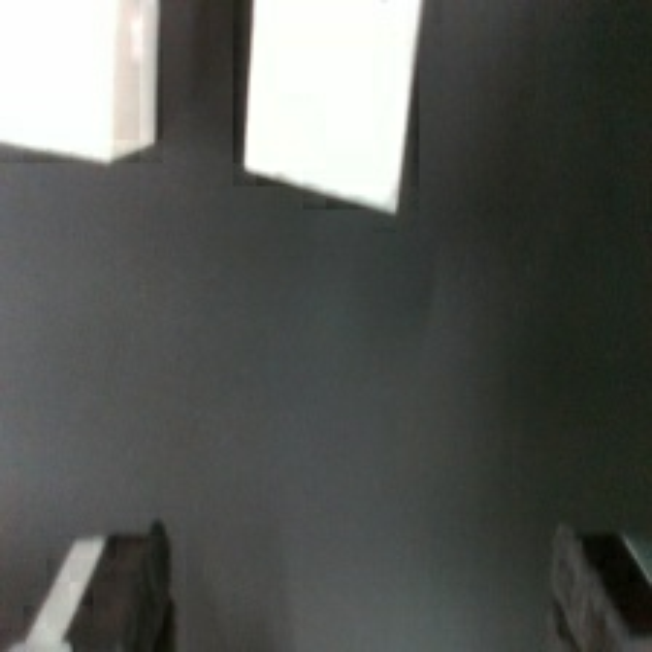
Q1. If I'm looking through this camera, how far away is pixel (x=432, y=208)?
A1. 13.0 cm

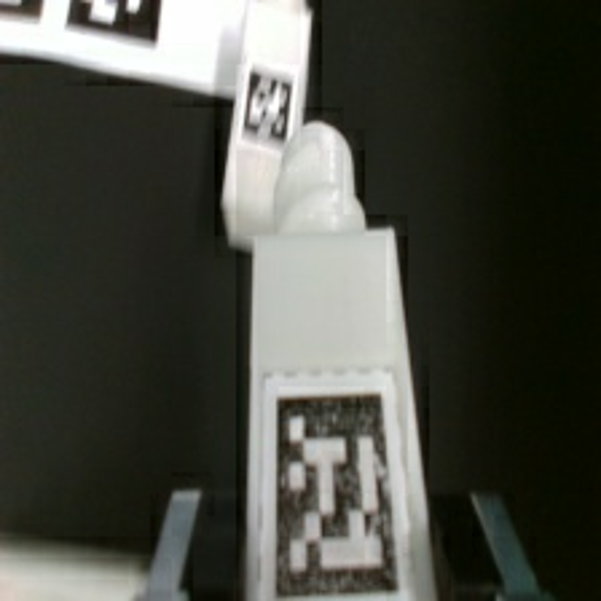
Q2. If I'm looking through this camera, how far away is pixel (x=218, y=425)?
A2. 19.6 cm

